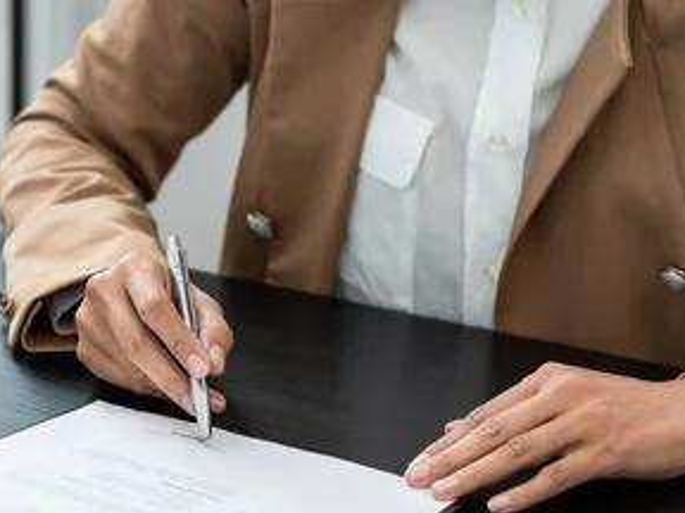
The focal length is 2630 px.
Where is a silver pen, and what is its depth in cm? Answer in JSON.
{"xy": [191, 326], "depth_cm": 153.9}
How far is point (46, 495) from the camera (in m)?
1.360
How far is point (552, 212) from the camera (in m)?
1.783
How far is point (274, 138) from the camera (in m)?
1.916
